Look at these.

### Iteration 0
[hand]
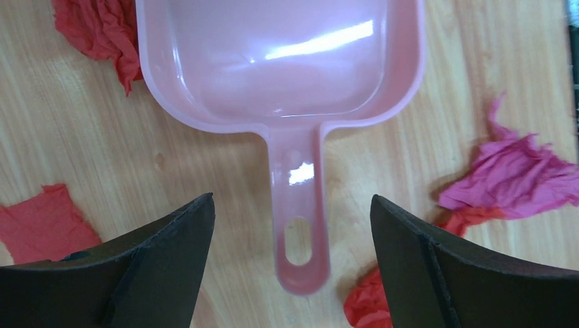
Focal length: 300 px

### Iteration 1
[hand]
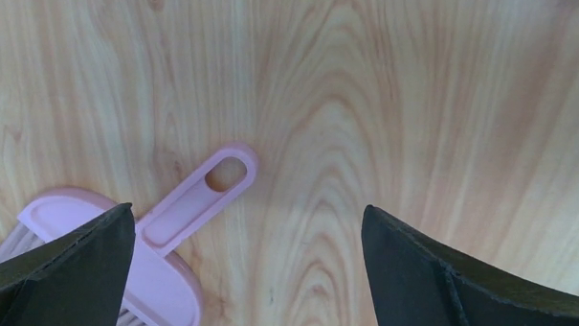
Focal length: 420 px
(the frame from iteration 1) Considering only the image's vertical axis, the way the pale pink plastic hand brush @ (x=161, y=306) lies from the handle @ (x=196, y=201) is down.
